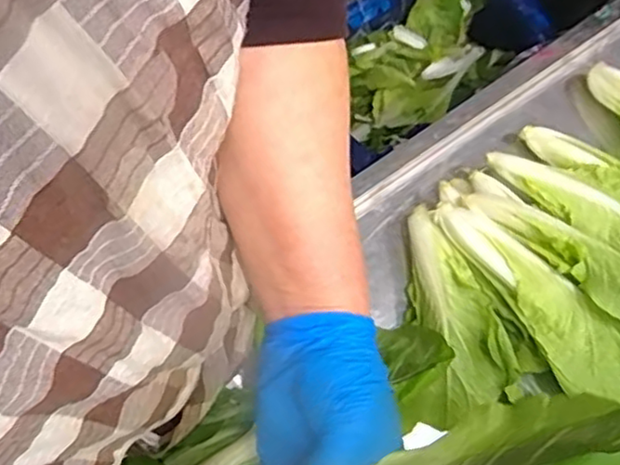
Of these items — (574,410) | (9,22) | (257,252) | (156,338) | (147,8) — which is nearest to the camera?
(9,22)

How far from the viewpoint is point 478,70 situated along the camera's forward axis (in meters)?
0.973

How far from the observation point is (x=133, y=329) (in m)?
0.264

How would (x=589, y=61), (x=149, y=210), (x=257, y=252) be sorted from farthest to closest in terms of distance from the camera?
(x=589, y=61), (x=257, y=252), (x=149, y=210)

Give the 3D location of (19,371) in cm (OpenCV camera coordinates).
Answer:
(-10.3, 4.9, 21.8)

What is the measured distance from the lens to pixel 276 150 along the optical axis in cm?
33.7

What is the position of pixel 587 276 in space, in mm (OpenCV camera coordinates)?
(204, 34, 507)

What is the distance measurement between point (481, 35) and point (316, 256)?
781mm

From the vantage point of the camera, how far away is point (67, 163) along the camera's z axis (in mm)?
194

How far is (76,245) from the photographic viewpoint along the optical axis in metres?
0.212

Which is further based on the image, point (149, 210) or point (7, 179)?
point (149, 210)

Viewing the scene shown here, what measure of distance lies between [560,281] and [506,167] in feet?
0.362

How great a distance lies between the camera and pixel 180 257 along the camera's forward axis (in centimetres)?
25.6

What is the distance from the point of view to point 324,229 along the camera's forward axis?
34.2 centimetres

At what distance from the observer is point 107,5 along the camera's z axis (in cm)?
18.3

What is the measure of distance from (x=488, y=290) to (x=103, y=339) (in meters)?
0.370

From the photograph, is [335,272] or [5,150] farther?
[335,272]

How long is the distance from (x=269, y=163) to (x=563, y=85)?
0.431 metres

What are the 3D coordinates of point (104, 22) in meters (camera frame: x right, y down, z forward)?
(-0.058, -0.058, 0.185)

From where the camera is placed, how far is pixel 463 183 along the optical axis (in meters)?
0.582

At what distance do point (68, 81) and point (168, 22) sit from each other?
1.49 inches

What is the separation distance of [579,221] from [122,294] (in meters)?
0.421

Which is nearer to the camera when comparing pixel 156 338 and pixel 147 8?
pixel 147 8
